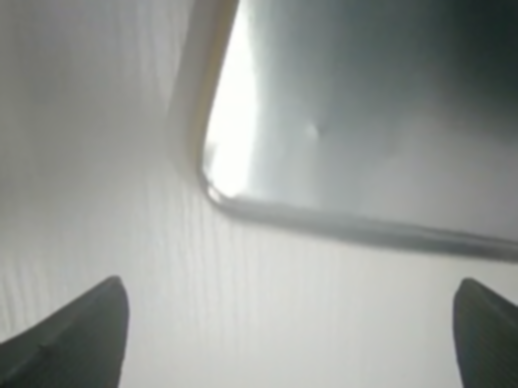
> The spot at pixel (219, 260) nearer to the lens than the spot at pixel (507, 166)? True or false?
True.
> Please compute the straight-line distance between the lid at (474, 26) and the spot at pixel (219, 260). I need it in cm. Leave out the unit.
11.0
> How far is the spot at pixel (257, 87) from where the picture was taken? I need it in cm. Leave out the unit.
18.8
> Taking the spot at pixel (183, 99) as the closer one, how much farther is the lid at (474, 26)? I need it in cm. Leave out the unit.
3.2
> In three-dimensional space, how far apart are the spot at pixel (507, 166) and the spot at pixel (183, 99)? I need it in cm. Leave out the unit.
12.3
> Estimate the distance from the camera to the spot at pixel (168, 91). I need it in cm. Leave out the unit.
17.8
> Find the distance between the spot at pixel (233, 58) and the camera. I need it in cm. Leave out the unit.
18.2
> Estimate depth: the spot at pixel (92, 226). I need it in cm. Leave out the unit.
18.1
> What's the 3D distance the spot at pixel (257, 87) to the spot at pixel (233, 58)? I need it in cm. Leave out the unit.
1.1
